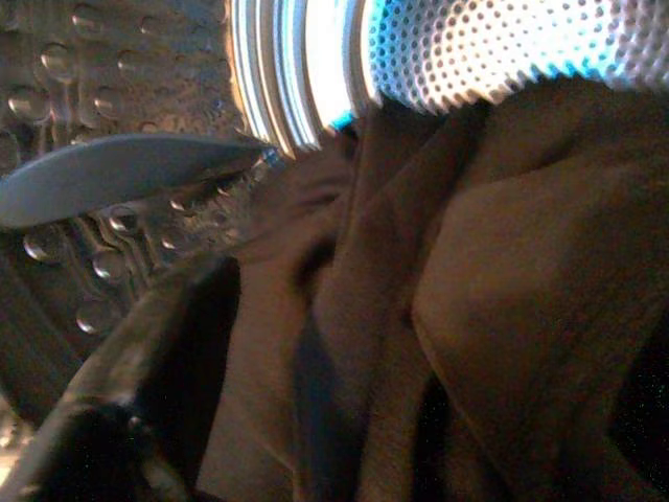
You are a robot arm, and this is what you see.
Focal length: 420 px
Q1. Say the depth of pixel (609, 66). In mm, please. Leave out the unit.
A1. 380

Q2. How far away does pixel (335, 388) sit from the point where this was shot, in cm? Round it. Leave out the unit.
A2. 9

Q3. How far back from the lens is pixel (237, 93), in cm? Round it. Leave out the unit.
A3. 47

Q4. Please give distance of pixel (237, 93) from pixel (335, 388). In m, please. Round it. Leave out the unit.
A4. 0.45

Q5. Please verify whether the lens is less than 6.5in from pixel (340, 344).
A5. yep

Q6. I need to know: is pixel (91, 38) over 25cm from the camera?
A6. yep

